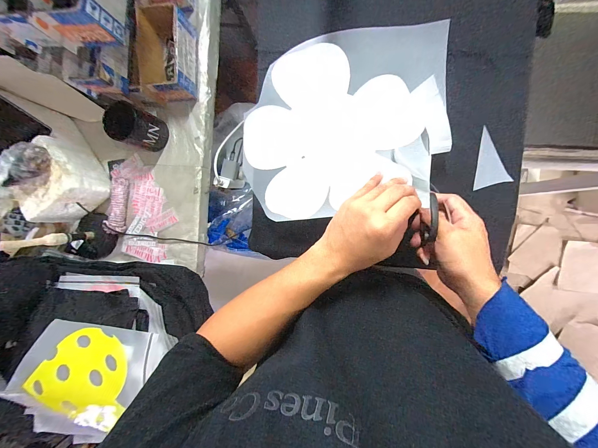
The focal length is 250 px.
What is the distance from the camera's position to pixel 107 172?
63.5 centimetres

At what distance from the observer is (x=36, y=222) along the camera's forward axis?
1.968 ft

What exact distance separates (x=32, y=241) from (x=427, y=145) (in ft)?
2.57

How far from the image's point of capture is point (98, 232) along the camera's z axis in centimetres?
62.8

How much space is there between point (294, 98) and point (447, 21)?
9.42 inches

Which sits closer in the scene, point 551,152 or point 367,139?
point 367,139

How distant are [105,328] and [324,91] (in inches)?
24.55

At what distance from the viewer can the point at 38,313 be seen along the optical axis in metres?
0.59

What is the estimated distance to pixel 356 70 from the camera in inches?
15.38

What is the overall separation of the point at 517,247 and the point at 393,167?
1.18m

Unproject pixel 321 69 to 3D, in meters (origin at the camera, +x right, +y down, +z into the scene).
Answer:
(0.036, -0.245, 0.400)

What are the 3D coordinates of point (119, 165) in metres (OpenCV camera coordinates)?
(-0.448, -0.145, 0.631)

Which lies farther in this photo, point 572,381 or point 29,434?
point 29,434

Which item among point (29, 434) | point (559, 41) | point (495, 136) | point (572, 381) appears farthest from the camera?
point (29, 434)

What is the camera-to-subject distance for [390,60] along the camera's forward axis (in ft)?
1.25

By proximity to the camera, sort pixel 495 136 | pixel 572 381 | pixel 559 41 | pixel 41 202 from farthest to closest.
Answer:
pixel 41 202
pixel 559 41
pixel 495 136
pixel 572 381

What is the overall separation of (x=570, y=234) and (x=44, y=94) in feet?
6.09

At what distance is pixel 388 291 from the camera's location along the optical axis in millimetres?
345

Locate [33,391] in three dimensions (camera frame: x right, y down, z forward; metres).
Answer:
(-0.557, 0.353, 0.531)

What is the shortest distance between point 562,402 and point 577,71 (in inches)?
20.15

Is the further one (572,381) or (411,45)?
(411,45)

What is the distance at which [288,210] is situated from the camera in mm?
405

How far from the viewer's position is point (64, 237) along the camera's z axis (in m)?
0.57
